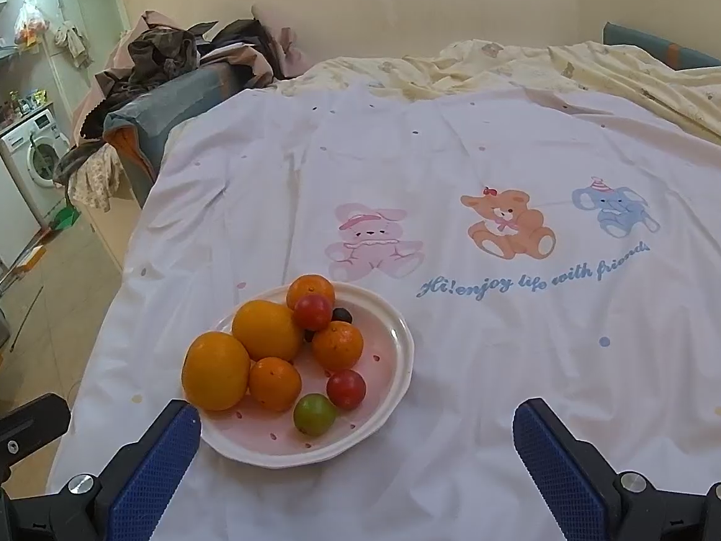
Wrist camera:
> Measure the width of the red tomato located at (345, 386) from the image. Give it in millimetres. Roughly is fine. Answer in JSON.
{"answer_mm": 30}
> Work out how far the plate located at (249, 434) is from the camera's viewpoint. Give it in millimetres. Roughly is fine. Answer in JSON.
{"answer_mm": 285}
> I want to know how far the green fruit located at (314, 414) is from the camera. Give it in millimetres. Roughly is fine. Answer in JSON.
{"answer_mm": 272}
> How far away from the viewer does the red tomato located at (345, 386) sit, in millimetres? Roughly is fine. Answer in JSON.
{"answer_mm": 287}
